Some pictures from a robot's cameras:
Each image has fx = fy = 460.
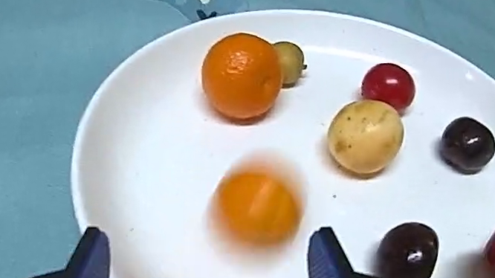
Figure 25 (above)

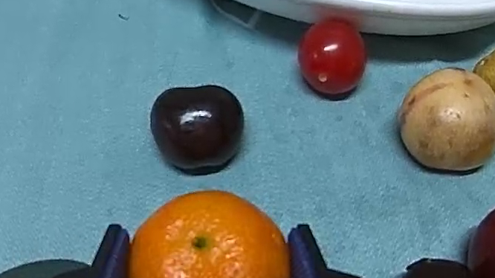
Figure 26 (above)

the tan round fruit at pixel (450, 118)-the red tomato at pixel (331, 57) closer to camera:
The tan round fruit.
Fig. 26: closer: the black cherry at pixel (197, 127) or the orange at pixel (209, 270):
The orange.
